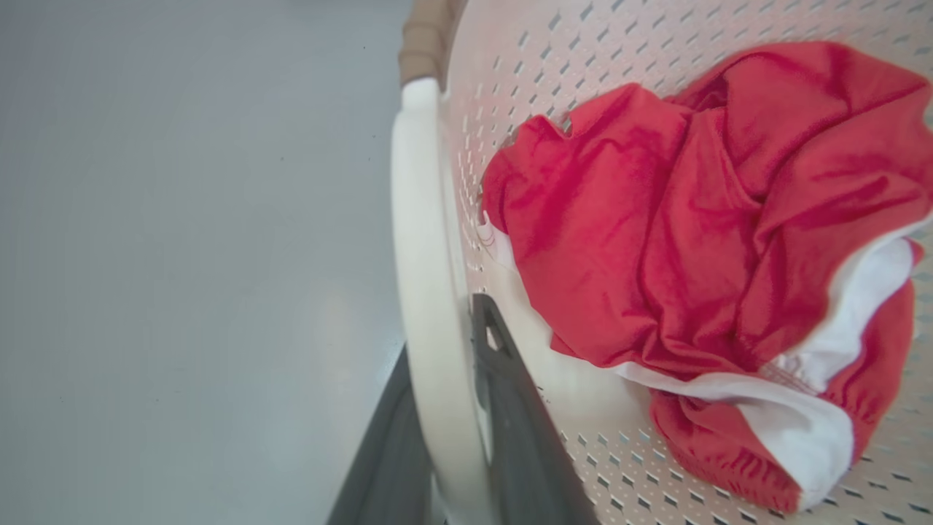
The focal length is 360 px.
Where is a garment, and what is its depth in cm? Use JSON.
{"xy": [708, 217], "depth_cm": 16.7}
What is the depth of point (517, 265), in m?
0.195
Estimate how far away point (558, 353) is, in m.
0.201
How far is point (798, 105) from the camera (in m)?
0.151
